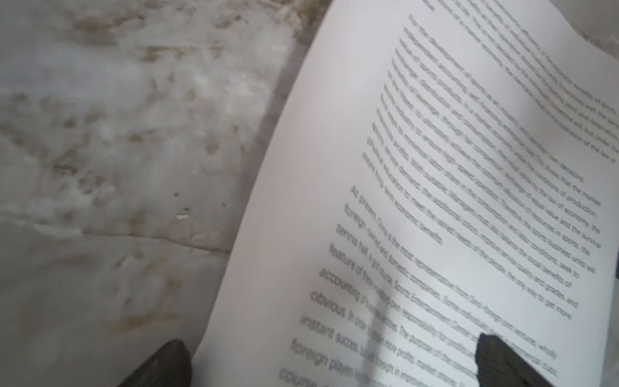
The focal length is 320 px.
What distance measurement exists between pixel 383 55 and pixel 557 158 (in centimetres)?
11.4

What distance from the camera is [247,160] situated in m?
0.111

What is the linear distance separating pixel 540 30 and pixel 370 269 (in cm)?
15.5

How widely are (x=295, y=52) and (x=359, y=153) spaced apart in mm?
43

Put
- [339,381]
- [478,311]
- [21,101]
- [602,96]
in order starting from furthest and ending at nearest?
[602,96]
[478,311]
[339,381]
[21,101]

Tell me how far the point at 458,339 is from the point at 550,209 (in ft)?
0.272

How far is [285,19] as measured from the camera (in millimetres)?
117

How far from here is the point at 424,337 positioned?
0.133 metres

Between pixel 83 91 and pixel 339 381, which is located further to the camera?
pixel 339 381

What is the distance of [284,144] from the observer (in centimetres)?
11.6

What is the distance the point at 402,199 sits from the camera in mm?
131

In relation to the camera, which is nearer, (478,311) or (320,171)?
(320,171)

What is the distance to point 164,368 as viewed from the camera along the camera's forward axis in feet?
0.286

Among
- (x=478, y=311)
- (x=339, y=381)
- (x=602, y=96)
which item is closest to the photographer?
(x=339, y=381)

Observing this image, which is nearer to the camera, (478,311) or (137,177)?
(137,177)

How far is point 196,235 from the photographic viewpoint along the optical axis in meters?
0.106

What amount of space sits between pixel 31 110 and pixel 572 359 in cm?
24.6

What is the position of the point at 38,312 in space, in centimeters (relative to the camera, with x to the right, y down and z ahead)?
(-7.2, 2.9, 9.3)

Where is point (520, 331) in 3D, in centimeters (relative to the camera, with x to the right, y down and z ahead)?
(10.1, 6.1, 15.0)

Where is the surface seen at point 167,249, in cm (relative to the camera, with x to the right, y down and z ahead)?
(-4.3, 1.6, 10.3)

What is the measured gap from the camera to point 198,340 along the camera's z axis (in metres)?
0.105

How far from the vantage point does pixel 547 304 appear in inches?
6.20

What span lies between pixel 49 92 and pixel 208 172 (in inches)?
1.84
